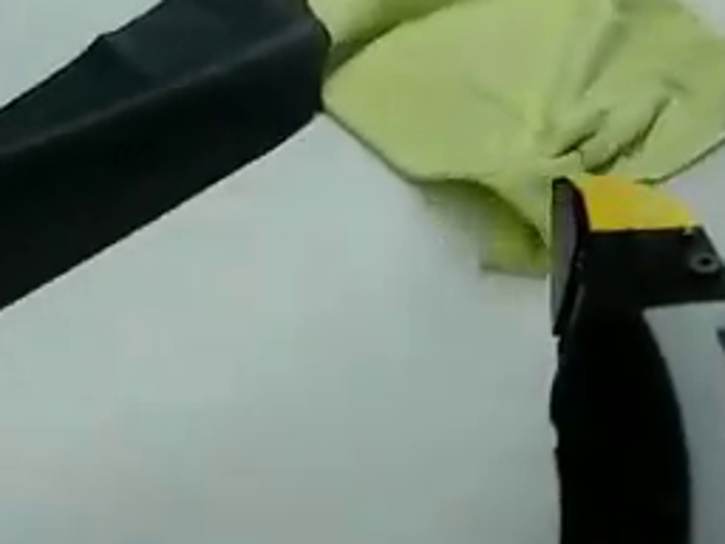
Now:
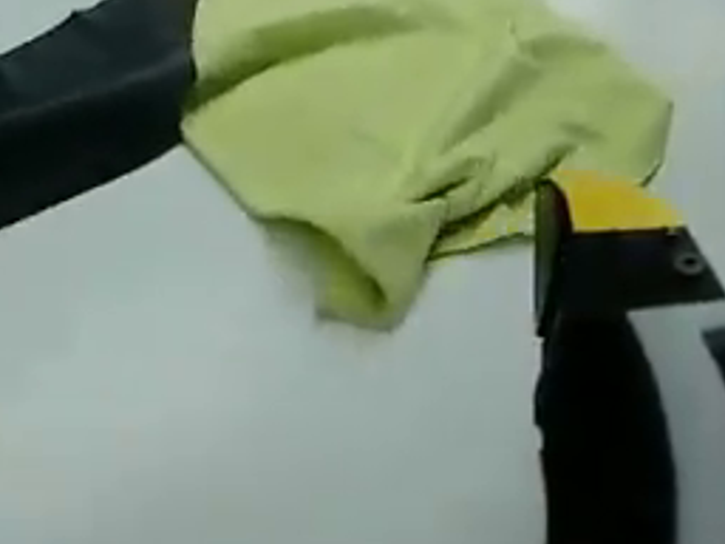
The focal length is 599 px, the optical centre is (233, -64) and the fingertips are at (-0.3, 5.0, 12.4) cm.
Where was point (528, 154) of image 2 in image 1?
[639, 107]
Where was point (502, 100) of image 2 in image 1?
[605, 57]
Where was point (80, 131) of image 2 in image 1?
[222, 106]
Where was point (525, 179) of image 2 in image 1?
[639, 133]
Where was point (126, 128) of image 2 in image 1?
[270, 98]
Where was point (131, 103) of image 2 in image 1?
[272, 71]
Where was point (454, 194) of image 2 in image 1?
[586, 147]
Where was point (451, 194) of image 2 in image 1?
[584, 147]
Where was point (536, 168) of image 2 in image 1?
[645, 121]
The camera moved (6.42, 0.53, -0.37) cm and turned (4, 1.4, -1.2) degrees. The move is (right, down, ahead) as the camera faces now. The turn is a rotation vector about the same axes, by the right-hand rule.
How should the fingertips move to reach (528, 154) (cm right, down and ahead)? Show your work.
In image 1: (639, 107)
Lens distortion: too large to triangulate
Depth ~ 27.7 cm
Right of the camera ~ 15.7 cm
Down from the camera ~ 11.7 cm
From the fingertips = (right, down, depth) - fingertips = (15.7, 11.7, 27.7) - (-0.3, 5.0, 12.4) = (16.0, 6.7, 15.3) cm
Between the fingers? no
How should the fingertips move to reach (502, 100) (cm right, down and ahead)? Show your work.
In image 1: (605, 57)
Lens distortion: too large to triangulate
Depth ~ 32.6 cm
Right of the camera ~ 16.2 cm
Down from the camera ~ 9.9 cm
From the fingertips = (right, down, depth) - fingertips = (16.2, 9.9, 32.6) - (-0.3, 5.0, 12.4) = (16.5, 4.9, 20.2) cm
Between the fingers? no
